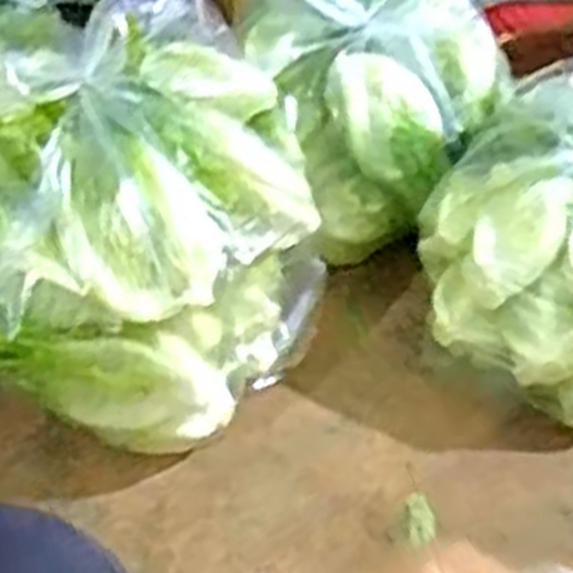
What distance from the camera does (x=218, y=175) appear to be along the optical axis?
95.3cm

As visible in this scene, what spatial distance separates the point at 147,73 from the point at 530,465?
512mm

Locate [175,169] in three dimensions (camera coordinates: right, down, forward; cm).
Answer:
(-9.2, -9.6, 92.4)

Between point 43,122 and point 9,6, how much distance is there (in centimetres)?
32.5

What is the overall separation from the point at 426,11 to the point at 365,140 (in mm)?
157

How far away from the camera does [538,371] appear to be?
1043 millimetres

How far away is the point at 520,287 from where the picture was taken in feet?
3.372

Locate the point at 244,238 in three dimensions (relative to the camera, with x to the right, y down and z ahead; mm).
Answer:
(-36, -41, 946)

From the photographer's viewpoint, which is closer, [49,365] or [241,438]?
[49,365]

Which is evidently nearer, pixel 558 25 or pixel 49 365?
pixel 49 365

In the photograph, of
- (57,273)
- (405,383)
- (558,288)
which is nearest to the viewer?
(57,273)

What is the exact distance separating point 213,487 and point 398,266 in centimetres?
32.5

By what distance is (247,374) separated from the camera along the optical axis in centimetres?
102.8

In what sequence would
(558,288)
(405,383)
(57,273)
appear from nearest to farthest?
(57,273), (558,288), (405,383)

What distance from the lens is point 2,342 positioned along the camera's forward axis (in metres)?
0.952

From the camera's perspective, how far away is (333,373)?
113.7cm

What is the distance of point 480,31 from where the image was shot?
128.7 cm

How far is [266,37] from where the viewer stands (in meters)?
1.190

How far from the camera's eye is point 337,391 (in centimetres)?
113.5

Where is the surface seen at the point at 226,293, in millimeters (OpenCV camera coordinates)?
(-52, 6, 964)

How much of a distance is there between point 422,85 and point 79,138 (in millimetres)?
417

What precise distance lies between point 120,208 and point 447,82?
45.8cm
